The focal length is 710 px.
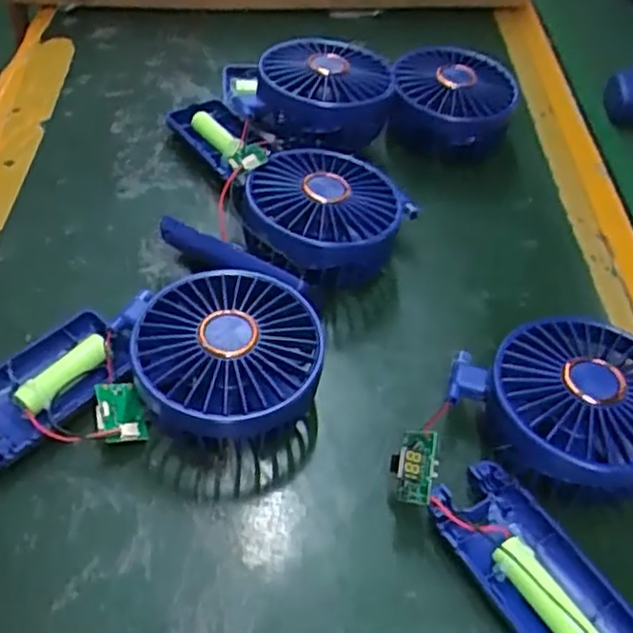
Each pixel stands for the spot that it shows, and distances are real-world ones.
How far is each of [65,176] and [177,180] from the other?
71 mm

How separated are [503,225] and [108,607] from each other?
1.061 feet

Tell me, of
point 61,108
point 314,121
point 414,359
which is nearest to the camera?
point 414,359

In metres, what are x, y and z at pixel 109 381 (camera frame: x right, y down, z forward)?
(-0.098, 0.031, 0.335)

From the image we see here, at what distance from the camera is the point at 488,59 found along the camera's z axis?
500 millimetres

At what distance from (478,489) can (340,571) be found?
75 mm

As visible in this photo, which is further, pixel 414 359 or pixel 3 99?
pixel 3 99

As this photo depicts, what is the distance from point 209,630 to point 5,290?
0.216 metres

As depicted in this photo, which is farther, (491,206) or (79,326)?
(491,206)

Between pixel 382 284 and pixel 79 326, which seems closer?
pixel 79 326

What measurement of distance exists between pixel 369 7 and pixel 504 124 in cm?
21.3

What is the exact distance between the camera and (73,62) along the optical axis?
20.77 inches

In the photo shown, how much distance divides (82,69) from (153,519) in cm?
36.4

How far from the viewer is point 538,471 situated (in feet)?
1.065

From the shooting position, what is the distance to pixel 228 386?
0.328m

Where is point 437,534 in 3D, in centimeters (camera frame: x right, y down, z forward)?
(5.4, 9.7, 31.6)

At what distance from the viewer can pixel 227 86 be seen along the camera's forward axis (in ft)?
1.685

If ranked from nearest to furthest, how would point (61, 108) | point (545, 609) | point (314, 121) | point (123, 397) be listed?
point (545, 609) → point (123, 397) → point (314, 121) → point (61, 108)

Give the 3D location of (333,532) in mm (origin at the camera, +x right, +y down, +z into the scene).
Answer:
(7, 94, 310)

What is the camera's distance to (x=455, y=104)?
19.03 inches

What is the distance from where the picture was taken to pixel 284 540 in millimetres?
306

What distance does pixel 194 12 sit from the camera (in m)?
0.603

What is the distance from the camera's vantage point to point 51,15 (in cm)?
58.3
